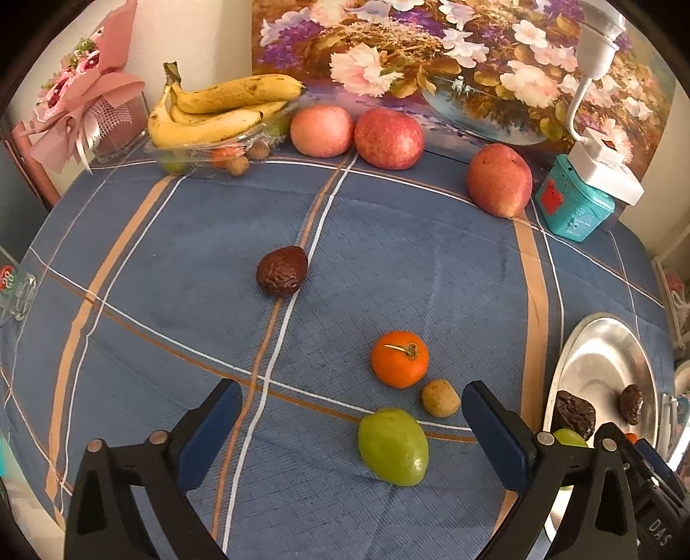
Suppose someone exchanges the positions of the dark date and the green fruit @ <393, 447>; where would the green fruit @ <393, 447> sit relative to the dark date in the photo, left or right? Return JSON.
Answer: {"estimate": "left"}
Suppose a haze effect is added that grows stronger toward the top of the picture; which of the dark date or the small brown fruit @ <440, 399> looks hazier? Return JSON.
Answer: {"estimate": "the dark date"}
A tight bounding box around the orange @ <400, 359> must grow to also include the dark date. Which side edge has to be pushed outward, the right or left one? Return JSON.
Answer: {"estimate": "left"}
